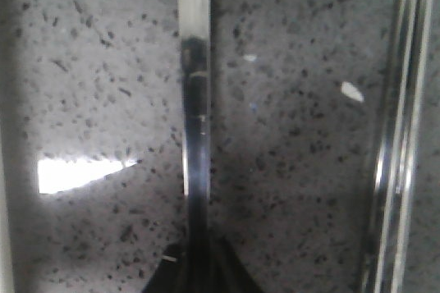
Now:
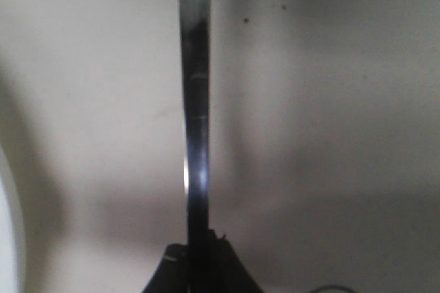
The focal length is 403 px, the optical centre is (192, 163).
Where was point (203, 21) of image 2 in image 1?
moved
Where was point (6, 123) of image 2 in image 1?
out of view
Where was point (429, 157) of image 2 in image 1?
out of view
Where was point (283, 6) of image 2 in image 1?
out of view
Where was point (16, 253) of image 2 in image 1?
out of view
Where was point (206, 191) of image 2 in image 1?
moved
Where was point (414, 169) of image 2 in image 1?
out of view
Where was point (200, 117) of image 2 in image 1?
moved
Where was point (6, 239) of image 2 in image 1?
out of view
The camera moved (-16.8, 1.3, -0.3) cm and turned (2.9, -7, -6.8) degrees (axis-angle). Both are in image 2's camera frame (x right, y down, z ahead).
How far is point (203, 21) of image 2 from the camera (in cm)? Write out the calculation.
In image 1: it moved, so can't triangulate
Estimated depth ~ 10.3 cm
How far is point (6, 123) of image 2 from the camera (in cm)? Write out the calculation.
In image 1: out of view, so can't triangulate
Estimated depth ~ 14.4 cm
